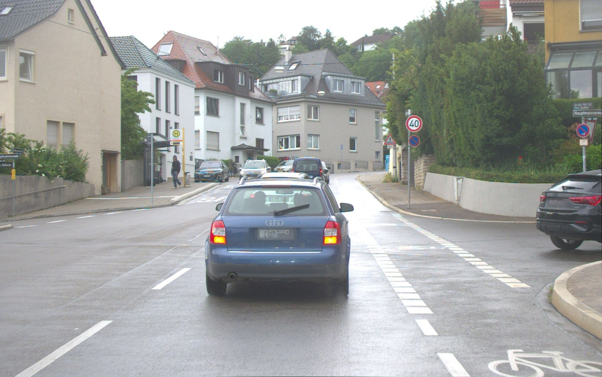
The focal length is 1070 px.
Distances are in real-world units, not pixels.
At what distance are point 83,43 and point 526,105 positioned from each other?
24011mm

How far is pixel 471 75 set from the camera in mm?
37787

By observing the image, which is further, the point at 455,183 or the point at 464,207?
the point at 455,183

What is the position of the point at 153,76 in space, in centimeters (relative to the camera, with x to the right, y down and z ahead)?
(-1046, -768, 7705)

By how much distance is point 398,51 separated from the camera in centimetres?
5514

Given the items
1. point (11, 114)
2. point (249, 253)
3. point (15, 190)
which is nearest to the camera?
point (249, 253)

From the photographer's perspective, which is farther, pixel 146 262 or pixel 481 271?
pixel 146 262

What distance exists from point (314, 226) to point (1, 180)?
1337 inches

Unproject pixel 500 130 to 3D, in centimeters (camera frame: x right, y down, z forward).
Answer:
(677, -181, 3615)

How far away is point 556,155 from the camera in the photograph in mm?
36878

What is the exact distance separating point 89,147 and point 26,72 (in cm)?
548

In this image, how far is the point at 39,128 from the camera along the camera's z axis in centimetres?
4838

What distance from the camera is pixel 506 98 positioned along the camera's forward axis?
3579 cm

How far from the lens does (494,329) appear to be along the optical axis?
10656mm

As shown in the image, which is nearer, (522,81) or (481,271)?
(481,271)

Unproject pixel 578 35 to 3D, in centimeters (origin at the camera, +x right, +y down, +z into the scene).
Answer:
(1043, -553, 4014)

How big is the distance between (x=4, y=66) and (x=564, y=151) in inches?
1069

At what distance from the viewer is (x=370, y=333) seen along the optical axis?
10414 mm

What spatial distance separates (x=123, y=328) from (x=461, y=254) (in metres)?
10.4

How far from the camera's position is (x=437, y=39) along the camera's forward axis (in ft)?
165

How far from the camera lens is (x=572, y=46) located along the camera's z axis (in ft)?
131

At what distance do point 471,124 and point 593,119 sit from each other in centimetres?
445

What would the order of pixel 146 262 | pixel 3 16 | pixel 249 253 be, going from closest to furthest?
pixel 249 253, pixel 146 262, pixel 3 16
